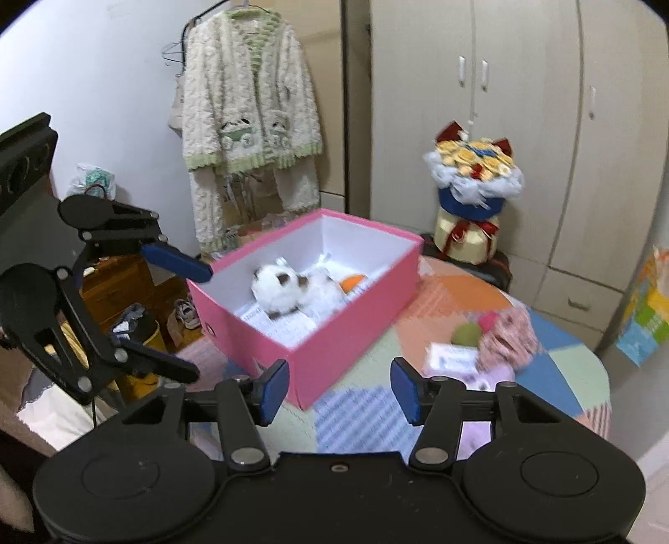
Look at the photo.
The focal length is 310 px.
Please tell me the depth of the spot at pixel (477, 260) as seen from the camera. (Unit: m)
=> 0.849 m
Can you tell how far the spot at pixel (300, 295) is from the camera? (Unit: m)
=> 0.470 m
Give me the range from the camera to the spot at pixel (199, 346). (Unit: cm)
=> 42.9 cm
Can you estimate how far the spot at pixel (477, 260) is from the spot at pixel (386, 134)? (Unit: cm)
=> 53.2 cm
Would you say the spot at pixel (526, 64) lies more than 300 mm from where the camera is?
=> Yes
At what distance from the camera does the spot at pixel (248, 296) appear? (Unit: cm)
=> 47.8 cm
